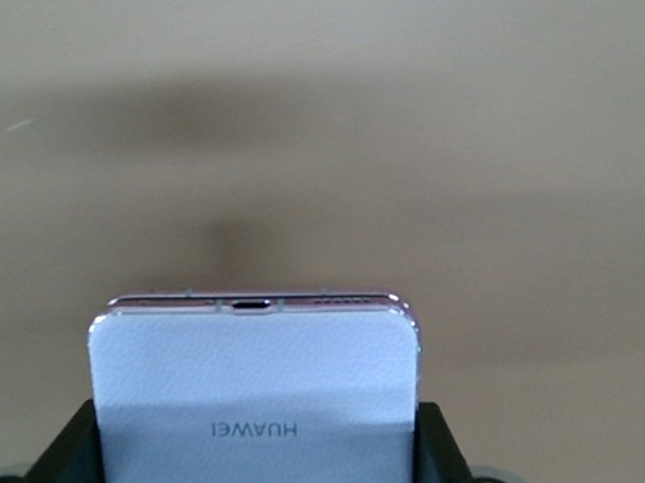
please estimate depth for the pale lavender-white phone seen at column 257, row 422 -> ~139 mm.
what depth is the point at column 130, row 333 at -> ~133 mm.
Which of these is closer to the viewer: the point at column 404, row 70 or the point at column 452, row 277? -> The point at column 404, row 70.
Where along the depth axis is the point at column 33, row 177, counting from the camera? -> ~241 mm.
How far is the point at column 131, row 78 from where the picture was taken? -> ~232 mm.
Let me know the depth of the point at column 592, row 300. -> ~297 mm.
